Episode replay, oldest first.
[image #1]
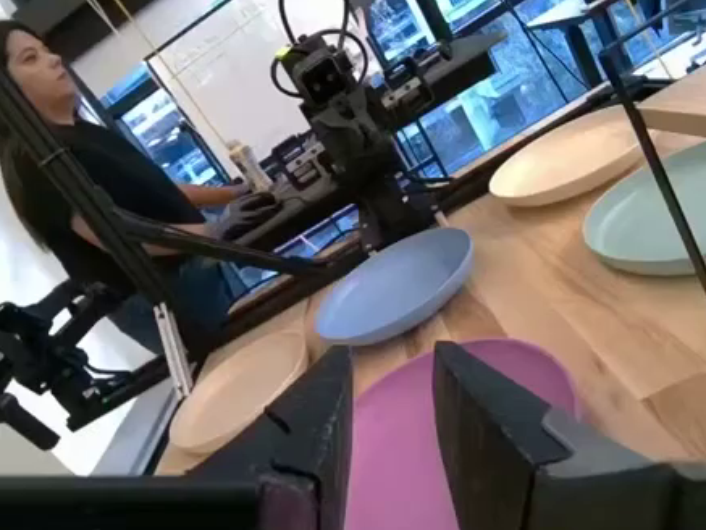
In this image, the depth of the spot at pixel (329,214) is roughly 110.4 centimeters.
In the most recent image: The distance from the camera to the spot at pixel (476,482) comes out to 7.9 centimeters.
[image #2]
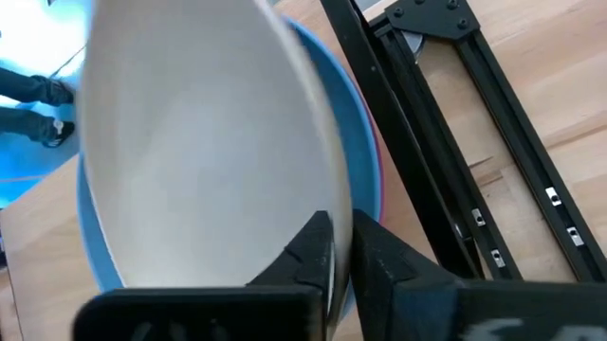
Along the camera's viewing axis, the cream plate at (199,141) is 16.0 centimeters out.
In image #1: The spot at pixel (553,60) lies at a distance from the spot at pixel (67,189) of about 299.7 centimeters.
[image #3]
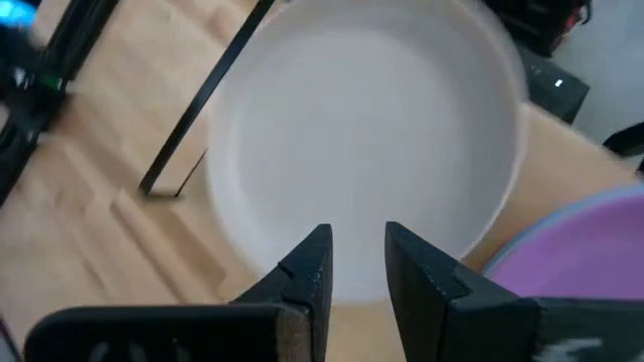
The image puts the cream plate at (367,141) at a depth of 21.3 centimeters.
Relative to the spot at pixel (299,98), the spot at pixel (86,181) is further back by 31.0 centimeters.
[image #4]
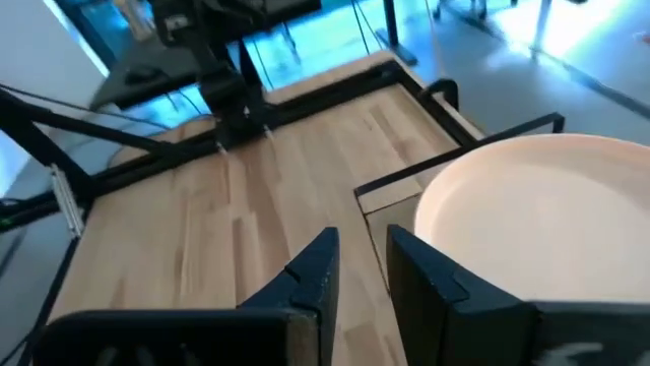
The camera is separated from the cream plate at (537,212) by 25.6 centimeters.
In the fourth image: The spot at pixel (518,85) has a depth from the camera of 200.8 centimeters.
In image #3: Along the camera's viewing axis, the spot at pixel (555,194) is 17.5 centimeters out.
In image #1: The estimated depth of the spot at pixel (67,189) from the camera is 74.4 centimeters.
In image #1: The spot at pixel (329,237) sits 103.2 centimeters from the camera.
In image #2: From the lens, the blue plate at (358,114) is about 13.9 centimeters away.
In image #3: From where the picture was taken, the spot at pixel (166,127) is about 47.7 centimeters away.
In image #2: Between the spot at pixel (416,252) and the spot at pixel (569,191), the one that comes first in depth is the spot at pixel (416,252).
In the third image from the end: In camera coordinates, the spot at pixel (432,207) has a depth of 12.4 centimeters.
